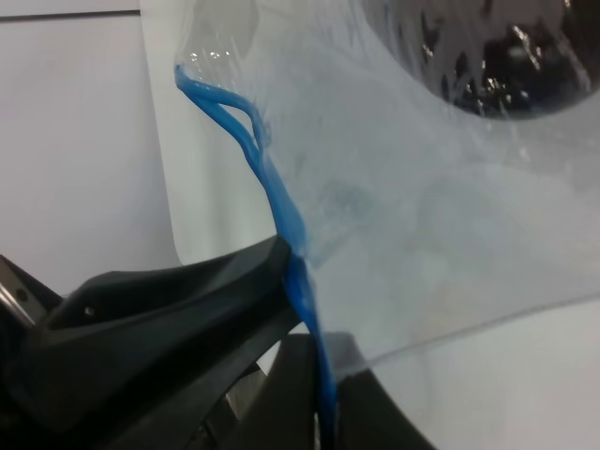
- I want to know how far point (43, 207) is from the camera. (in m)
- That's 0.760 m.
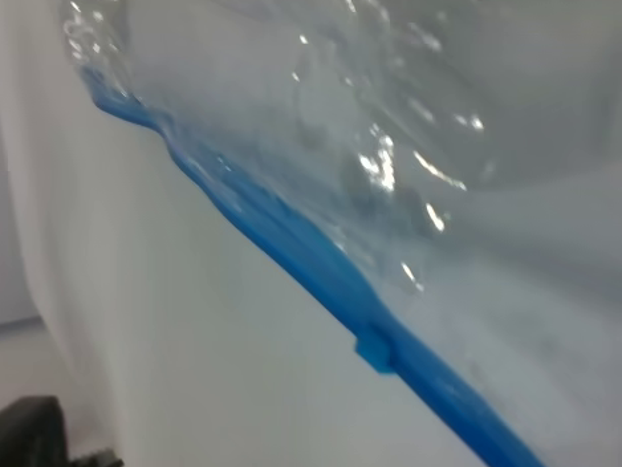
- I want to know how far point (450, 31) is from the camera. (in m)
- That's 0.152 m.
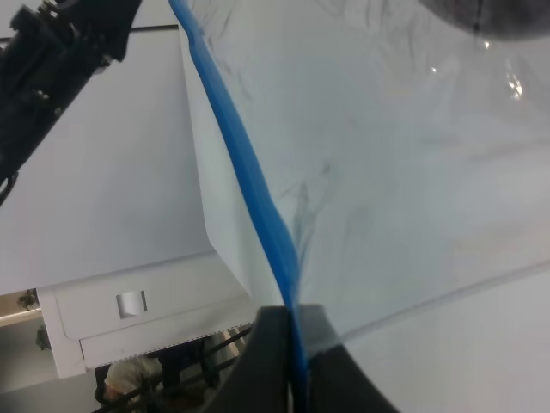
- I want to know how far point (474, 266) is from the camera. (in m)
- That's 0.275 m.
